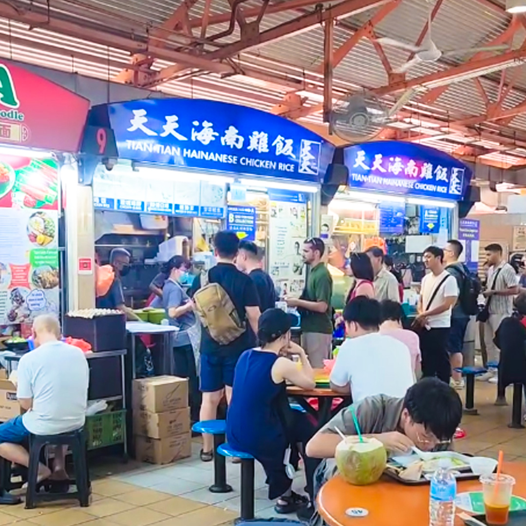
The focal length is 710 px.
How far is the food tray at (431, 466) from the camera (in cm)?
239.8
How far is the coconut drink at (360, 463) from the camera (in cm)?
234.4
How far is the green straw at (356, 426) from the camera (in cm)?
268.2
